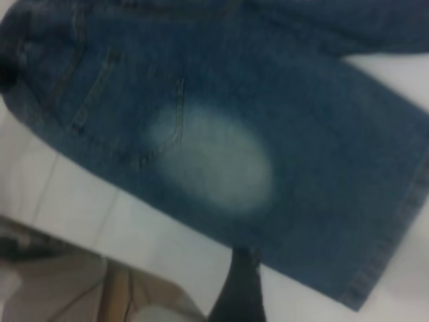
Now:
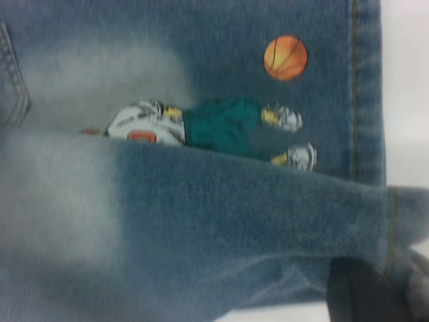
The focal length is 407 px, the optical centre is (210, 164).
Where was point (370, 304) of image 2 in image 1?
on the gripper
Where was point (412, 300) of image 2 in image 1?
on the gripper
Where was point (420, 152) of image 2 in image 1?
out of view
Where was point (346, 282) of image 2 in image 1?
on the gripper
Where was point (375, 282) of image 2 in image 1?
on the gripper
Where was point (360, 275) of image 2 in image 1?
on the gripper
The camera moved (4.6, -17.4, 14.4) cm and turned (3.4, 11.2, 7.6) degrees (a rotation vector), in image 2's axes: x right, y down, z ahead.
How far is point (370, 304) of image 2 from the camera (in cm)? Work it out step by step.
Match in image 1: it moves with the camera, so can't triangulate
Depth by eye: about 9.1 cm
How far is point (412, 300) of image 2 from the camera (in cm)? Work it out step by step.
Match in image 1: it moves with the camera, so can't triangulate
Depth by eye: about 9.5 cm
